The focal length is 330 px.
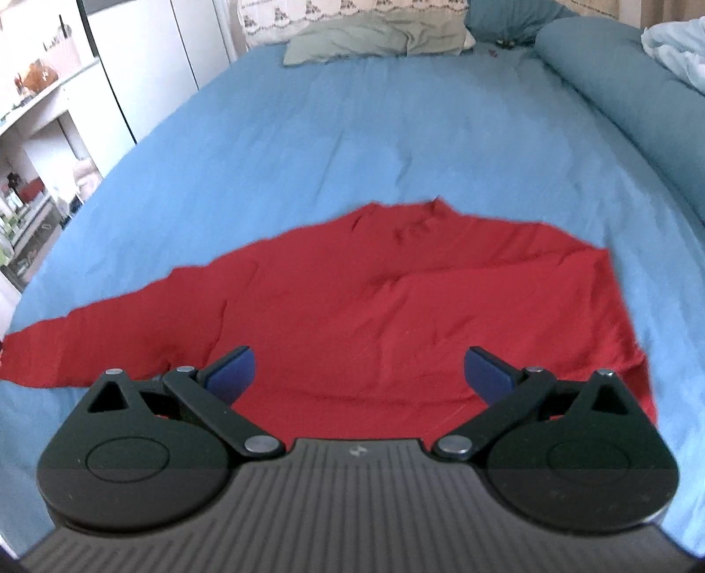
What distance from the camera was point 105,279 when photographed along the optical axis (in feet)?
1.304

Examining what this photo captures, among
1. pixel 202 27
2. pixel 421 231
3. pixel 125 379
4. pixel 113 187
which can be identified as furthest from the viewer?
pixel 202 27

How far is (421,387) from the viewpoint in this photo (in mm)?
269

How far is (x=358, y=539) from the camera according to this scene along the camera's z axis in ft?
0.121

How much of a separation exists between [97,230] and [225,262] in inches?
14.45

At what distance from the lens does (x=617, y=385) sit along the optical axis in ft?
0.220

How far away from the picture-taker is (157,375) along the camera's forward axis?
28.8 centimetres

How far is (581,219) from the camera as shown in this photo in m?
0.380

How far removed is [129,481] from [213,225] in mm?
464

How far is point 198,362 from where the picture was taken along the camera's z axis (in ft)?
0.968

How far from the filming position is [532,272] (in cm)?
31.4

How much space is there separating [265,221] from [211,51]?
1225 millimetres

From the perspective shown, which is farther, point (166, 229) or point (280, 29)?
point (280, 29)

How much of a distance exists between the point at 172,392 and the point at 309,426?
0.669 feet

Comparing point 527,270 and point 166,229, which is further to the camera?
point 166,229

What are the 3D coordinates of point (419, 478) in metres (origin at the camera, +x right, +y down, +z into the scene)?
(0.011, 0.035, 0.050)

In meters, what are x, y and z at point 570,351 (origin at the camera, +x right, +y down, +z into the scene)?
(0.206, 0.069, 0.265)

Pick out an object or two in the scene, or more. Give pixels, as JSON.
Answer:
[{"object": "rolled teal duvet", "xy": [617, 97]}, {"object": "blue bed sheet", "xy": [375, 132]}]
